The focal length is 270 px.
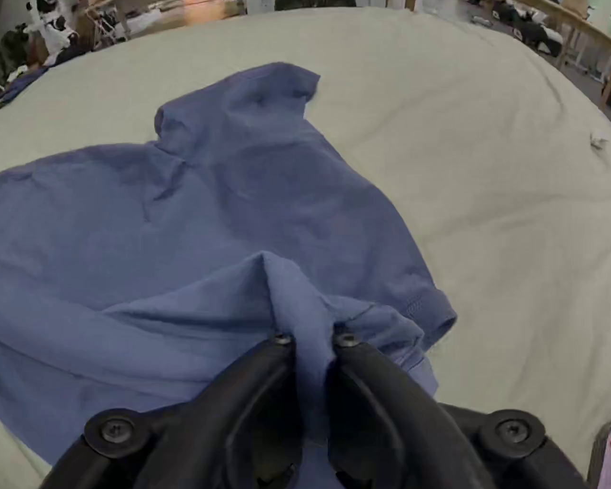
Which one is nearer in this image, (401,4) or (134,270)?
(134,270)

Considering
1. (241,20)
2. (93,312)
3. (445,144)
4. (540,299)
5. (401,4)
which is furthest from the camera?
(401,4)

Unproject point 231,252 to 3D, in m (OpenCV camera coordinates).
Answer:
(-0.061, 0.007, 0.219)

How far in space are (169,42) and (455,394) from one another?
0.743 m

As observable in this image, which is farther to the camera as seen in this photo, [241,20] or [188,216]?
[241,20]

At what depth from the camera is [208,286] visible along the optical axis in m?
0.184

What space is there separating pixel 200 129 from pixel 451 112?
27.0 cm

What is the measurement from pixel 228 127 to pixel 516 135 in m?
0.314

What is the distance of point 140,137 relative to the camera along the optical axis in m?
0.250

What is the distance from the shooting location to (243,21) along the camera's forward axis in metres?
0.476

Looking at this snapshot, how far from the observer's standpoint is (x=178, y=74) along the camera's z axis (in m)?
0.329

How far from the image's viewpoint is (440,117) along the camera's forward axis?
0.792 feet

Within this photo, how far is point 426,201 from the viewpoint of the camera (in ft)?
0.623

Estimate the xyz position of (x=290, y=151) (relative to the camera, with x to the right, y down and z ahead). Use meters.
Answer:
(-0.014, -0.081, 0.226)

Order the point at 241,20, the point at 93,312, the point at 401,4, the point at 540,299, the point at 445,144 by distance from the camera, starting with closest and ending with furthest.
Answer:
the point at 540,299 → the point at 93,312 → the point at 445,144 → the point at 241,20 → the point at 401,4

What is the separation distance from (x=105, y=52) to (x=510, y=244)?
3.339 ft

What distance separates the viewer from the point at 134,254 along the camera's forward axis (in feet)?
0.727

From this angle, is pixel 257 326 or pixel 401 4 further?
pixel 401 4

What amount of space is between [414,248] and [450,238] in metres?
0.035

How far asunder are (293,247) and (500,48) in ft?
2.099

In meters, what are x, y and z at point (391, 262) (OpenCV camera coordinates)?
(0.059, 0.013, 0.182)

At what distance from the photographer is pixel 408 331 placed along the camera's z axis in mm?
164

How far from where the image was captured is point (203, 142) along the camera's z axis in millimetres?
238
